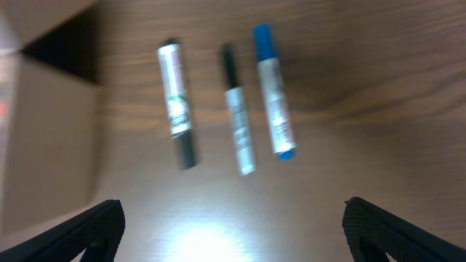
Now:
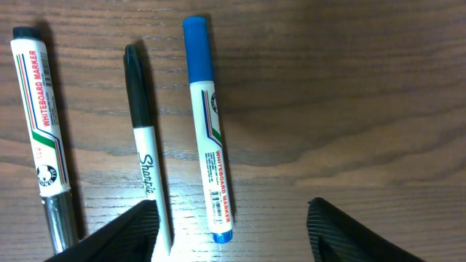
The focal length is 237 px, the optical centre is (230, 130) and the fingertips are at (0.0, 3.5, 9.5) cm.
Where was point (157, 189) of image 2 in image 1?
[246, 125]
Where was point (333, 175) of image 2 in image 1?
[359, 116]
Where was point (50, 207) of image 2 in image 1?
[181, 138]
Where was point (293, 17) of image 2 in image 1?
[323, 18]
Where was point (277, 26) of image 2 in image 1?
[313, 25]
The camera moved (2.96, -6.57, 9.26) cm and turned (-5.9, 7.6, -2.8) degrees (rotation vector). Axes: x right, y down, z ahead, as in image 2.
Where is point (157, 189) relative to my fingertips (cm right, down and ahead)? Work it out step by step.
In image 1: (246, 125)
Lens distortion: small
Corrected for the turn = (246, 125) rotated by (5.9, -7.6, 2.8) degrees = (215, 100)
Shift in y = 100 − 189 = -89 px
Pixels from centre = 100 − 130 = -30 px
Depth = (focal length × move down − pixels from centre × move ahead) ÷ shift = (237 × (-6.57) − (-30) × 9.26) ÷ (-89) = (-1557.09 − (-277.8)) ÷ (-89) = -1279.29 ÷ (-89) = 14.4 cm
Right of the camera = (x − centre x) × depth ÷ focal length = (157 − 230) × 14.4 ÷ 237 = -4.4 cm
Down from the camera = (y − centre y) × depth ÷ focal length = (189 − 130) × 14.4 ÷ 237 = 3.6 cm
Offset = (right, down, depth) − fingertips = (-4.4, 3.6, 14.4) − (0.0, 3.5, 9.5) = (-4.4, 0.1, 4.9) cm
Would the fingertips close on that exact spot? no
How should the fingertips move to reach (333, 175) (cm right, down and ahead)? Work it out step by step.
In image 1: (359, 116)
Lens distortion: small
Corrected for the turn = (359, 116) rotated by (5.9, -7.6, 2.8) degrees = (323, 98)
Shift in y = 98 − 175 = -77 px
Pixels from centre = 98 − 130 = -32 px
Depth = (focal length × move down − pixels from centre × move ahead) ÷ shift = (237 × (-6.57) − (-32) × 9.26) ÷ (-77) = (-1557.09 − (-296.32)) ÷ (-77) = -1260.77 ÷ (-77) = 16.4 cm
Right of the camera = (x − centre x) × depth ÷ focal length = (333 − 230) × 16.4 ÷ 237 = 7.1 cm
Down from the camera = (y − centre y) × depth ÷ focal length = (175 − 130) × 16.4 ÷ 237 = 3.1 cm
Offset = (right, down, depth) − fingertips = (7.1, 3.1, 16.4) − (0.0, 3.5, 9.5) = (7.1, -0.4, 6.9) cm
Would the fingertips close on that exact spot? no
